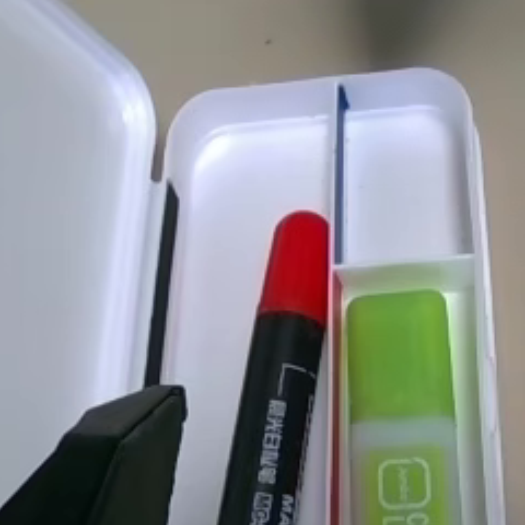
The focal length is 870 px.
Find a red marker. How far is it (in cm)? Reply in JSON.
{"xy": [259, 477], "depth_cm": 20.0}
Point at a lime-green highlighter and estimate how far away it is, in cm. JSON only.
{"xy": [410, 521], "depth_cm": 19.3}
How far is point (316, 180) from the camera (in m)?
0.245
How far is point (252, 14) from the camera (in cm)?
28.2
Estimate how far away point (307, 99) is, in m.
0.249
